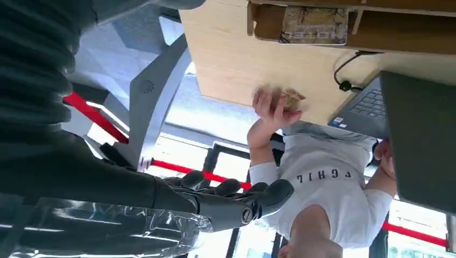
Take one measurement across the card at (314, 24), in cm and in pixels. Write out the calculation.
Real span ≈ 5.5 cm
Edge pixels: (282, 24), (347, 26)
Span in the image = √((347 - 282)² + (26 - 24)²) = 65 px
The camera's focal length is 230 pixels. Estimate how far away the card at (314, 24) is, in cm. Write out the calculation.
Depth = focal length · real span / span in the image = 230 · 5.5 / 65 = 19.5 cm
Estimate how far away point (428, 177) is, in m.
0.290
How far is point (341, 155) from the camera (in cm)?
90.1
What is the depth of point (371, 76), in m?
0.439
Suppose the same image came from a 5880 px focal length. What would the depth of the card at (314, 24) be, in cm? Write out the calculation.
Depth = focal length · real span / span in the image = 5880 · 5.5 / 65 = 497.5 cm
